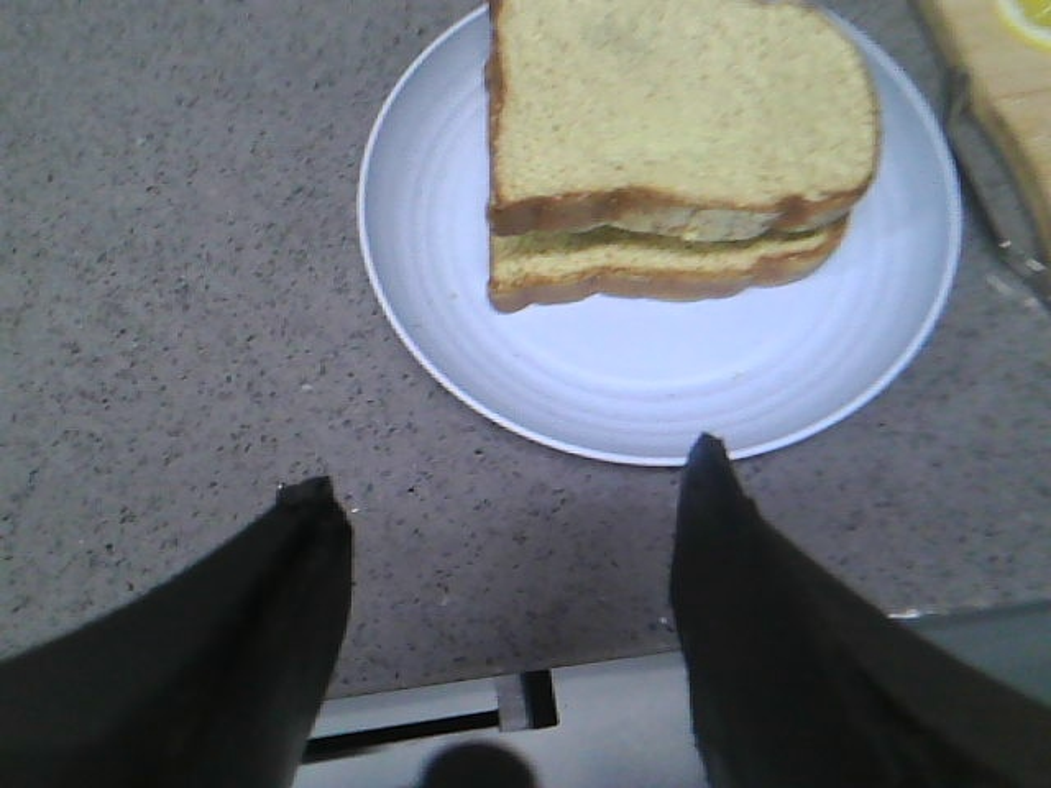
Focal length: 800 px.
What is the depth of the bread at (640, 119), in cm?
28.7
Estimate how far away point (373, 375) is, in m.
0.32
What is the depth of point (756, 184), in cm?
27.2
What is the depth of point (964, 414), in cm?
29.5
